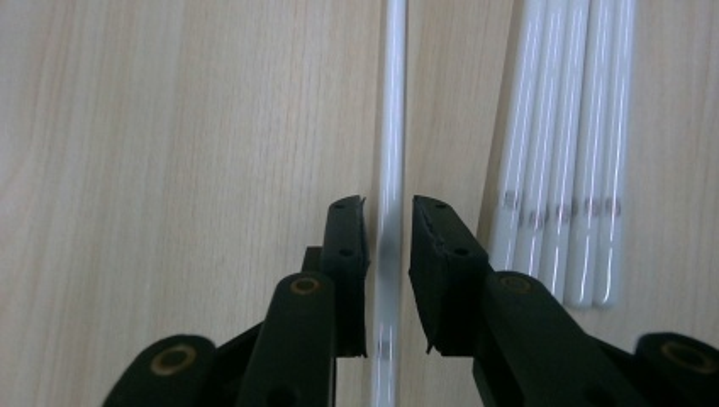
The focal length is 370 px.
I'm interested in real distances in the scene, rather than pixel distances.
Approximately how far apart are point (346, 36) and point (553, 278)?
0.103 meters

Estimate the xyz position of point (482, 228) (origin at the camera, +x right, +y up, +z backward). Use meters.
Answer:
(0.040, -0.008, -0.119)

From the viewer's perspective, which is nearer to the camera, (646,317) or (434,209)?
(434,209)

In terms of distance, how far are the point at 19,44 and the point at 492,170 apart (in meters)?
0.169

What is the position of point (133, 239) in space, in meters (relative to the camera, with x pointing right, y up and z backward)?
(-0.076, -0.013, -0.124)

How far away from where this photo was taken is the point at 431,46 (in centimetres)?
12.3

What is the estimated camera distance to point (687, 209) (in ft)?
0.383

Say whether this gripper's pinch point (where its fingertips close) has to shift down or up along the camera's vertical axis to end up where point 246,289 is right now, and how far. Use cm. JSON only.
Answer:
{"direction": "down", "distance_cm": 2.2}

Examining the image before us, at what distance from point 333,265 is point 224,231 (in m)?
0.063

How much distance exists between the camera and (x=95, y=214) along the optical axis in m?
0.125

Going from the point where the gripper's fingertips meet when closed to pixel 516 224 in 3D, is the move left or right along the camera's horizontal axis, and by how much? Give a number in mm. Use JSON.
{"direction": "right", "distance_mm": 39}

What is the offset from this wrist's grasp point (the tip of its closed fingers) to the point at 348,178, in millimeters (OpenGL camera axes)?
(-14, 15, -9)

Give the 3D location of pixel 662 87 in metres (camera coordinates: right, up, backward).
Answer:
(0.099, 0.038, -0.119)

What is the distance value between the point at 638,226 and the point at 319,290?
10.9 cm

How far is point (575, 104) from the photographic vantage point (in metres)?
0.117

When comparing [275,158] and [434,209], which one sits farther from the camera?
[275,158]

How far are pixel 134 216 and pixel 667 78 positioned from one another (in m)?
0.183

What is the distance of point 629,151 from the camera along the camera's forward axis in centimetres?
11.8

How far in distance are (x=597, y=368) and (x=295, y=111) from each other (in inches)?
4.16

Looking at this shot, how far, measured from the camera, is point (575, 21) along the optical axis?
11.9 centimetres

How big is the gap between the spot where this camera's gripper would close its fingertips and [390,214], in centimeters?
0.7

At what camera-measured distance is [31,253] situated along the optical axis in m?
0.125

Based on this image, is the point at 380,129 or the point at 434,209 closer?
the point at 434,209

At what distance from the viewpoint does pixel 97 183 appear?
0.125m

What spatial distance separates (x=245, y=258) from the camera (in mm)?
122
